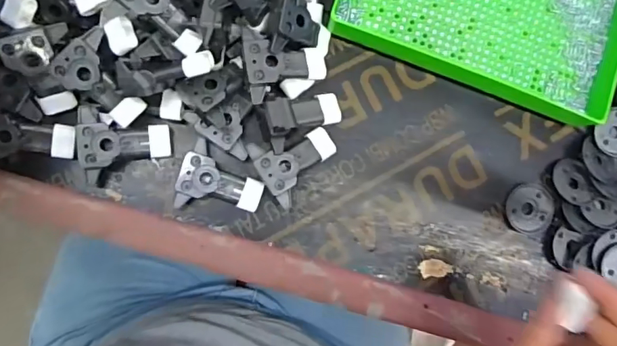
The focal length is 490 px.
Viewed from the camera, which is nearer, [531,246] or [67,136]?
[67,136]

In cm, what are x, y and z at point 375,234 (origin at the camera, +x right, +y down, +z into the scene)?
(5.6, 5.2, 41.7)

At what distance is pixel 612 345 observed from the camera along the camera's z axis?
0.946 feet

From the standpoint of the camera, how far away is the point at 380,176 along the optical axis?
419 mm

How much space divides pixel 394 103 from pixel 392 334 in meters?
0.304

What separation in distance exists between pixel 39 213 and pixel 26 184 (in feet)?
0.082

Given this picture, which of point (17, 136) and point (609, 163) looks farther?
point (609, 163)

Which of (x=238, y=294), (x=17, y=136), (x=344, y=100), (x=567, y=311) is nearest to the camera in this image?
(x=567, y=311)

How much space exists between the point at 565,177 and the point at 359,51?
214mm

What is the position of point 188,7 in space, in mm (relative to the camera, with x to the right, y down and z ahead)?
(-87, -120, 357)

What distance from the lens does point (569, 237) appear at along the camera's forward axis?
438mm

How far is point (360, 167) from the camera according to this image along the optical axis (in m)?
0.418

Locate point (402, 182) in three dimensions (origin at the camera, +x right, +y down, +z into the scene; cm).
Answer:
(8.0, 0.8, 42.2)

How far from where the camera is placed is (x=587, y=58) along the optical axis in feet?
1.432

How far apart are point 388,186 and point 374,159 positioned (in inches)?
1.01

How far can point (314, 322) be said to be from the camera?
569mm

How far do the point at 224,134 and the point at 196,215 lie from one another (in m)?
0.071

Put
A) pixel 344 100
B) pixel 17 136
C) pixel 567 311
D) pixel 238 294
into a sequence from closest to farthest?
pixel 567 311, pixel 17 136, pixel 344 100, pixel 238 294

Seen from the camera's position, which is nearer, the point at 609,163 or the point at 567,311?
the point at 567,311

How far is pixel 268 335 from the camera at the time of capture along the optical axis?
0.460m

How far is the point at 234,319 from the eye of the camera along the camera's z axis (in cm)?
47.0

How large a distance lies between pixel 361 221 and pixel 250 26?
181 millimetres

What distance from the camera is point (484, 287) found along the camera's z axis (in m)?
0.429
